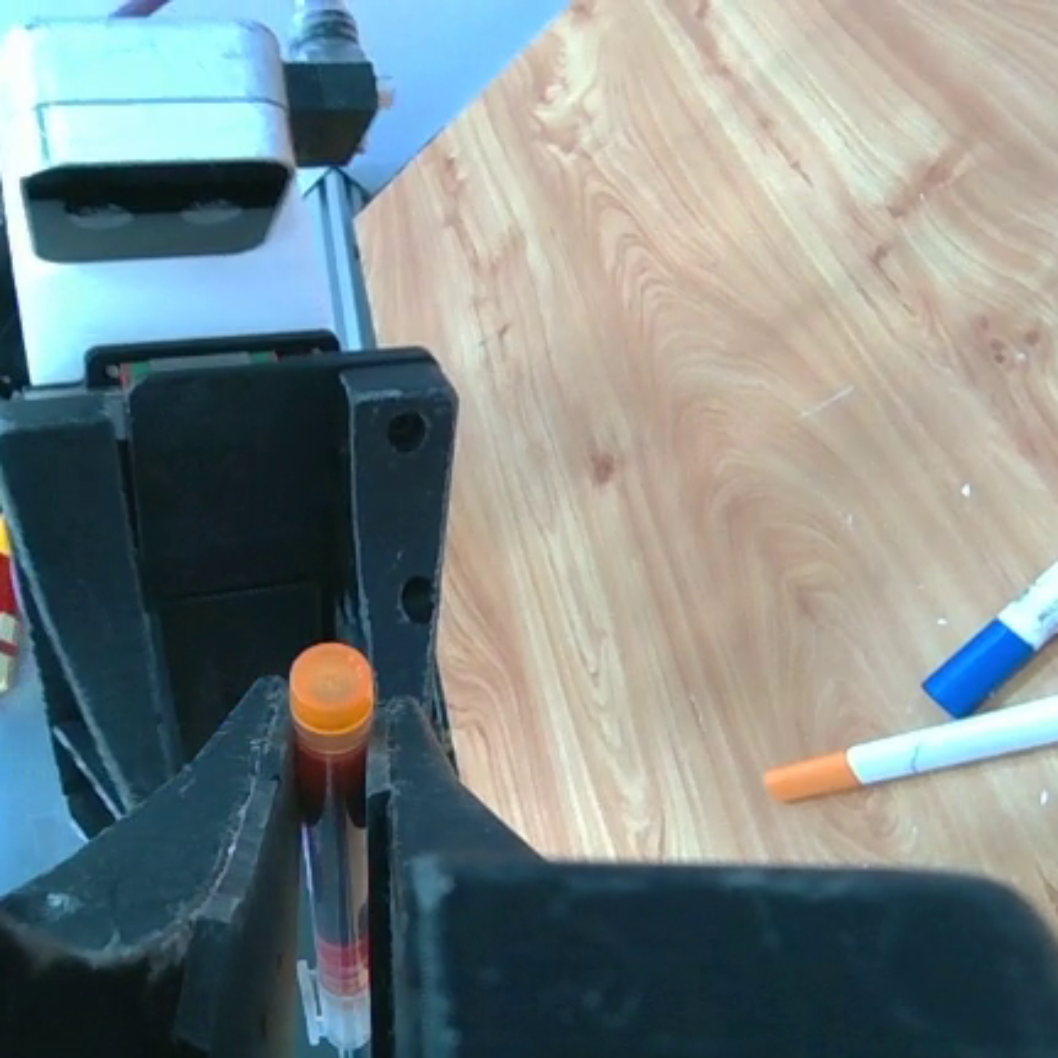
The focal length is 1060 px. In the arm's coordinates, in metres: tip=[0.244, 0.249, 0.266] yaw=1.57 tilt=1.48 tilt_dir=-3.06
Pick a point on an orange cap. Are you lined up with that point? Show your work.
Orange cap: pixel (823, 774)
Spot straight below the gripper: (956, 989)
Gap right in the image ≈ -0.020 m
Gap up in the image ≈ 0.070 m
Image right, in the arm's axes = (cos(yaw), sin(yaw)) = (cos(1.57), sin(1.57)) = (0.001, 1.000)
Image up, in the arm's axes = (-sin(yaw), cos(yaw)) = (-1.000, 0.001)
Move = gap right · image right + gap up · image up = -0.020 · (0.001, 1.000) + 0.070 · (-1.000, 0.001) = (-0.070, -0.020) m
New position = tip + move = (0.244, 0.249) + (-0.070, -0.020) = (0.174, 0.229) m
Length of the move = √((-0.070)² + (-0.020)²) = 0.073 m
Lined up (within 0.02 m)? 0.073 ≥ 0.02, so no
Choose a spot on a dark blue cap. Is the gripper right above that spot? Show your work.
Dark blue cap: pixel (995, 651)
Spot straight below the gripper: (956, 989)
Gap right in the image ≈ 0.042 m
Gap up in the image ≈ 0.089 m
Image right, in the arm's axes = (cos(yaw), sin(yaw)) = (cos(1.57), sin(1.57)) = (0.001, 1.000)
Image up, in the arm's axes = (-sin(yaw), cos(yaw)) = (-1.000, 0.001)
Move = gap right · image right + gap up · image up = 0.042 · (0.001, 1.000) + 0.089 · (-1.000, 0.001) = (-0.089, 0.042) m
New position = tip + move = (0.244, 0.249) + (-0.089, 0.042) = (0.155, 0.291) m
Length of the move = √((-0.089)² + 0.042²) = 0.098 m
Lined up (within 0.02 m)? 0.098 ≥ 0.02, so no
